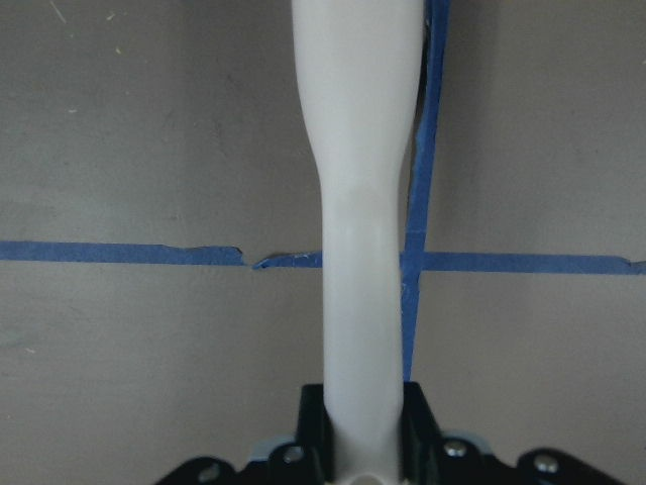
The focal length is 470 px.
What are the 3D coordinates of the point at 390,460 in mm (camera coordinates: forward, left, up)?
(147, -21, -68)

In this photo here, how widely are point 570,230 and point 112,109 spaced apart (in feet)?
0.718

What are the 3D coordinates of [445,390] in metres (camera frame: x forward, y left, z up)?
(0.254, -0.066, -0.079)

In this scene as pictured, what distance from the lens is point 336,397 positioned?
0.146 meters

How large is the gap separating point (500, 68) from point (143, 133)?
158 millimetres

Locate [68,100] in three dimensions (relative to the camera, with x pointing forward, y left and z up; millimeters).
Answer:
(204, 112, 63)

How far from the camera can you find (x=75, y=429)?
262 mm

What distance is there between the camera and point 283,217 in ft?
0.728

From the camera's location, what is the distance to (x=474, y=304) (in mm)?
237

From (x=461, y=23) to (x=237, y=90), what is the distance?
98mm

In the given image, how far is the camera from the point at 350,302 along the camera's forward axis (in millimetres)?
148

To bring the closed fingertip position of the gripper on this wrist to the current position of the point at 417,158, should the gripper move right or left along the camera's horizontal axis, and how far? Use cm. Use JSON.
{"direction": "right", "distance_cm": 3.0}

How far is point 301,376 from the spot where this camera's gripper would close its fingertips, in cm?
9.5

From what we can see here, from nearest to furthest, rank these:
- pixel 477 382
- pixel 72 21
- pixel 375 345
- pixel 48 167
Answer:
pixel 375 345
pixel 72 21
pixel 48 167
pixel 477 382

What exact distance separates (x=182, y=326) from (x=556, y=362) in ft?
0.651

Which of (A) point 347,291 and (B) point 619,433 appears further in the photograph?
(B) point 619,433

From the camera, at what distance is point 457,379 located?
25.2 centimetres

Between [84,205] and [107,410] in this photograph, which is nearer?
[84,205]

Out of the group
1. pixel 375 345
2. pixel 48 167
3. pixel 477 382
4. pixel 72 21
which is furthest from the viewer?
pixel 477 382

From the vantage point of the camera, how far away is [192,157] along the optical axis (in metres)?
0.212

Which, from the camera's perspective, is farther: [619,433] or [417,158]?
[619,433]

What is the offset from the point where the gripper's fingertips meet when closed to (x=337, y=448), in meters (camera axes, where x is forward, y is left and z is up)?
(-0.015, 0.008, -0.005)

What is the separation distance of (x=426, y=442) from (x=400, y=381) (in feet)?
0.107

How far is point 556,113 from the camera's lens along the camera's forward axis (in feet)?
0.679

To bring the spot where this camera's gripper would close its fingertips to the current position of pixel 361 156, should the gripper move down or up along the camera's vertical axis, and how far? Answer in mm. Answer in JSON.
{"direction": "up", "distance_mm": 85}

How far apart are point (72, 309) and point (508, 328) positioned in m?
0.223

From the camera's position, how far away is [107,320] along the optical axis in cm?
23.9
